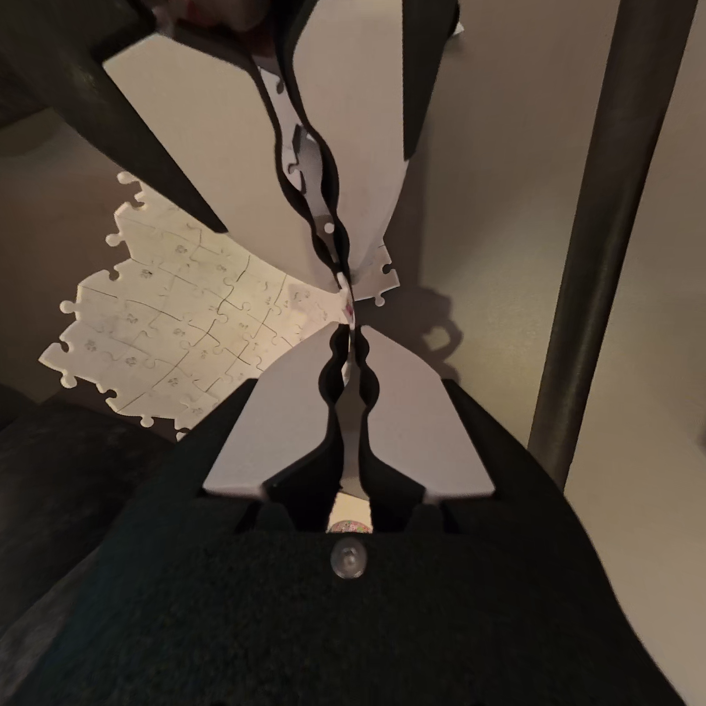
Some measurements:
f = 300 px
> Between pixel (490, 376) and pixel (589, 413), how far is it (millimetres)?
53 mm
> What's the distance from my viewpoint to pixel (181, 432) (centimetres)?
18 cm
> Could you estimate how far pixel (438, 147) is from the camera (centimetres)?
15 cm
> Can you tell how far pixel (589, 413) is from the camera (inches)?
6 in
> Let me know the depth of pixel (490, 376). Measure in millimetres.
171 mm
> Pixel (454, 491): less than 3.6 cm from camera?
no
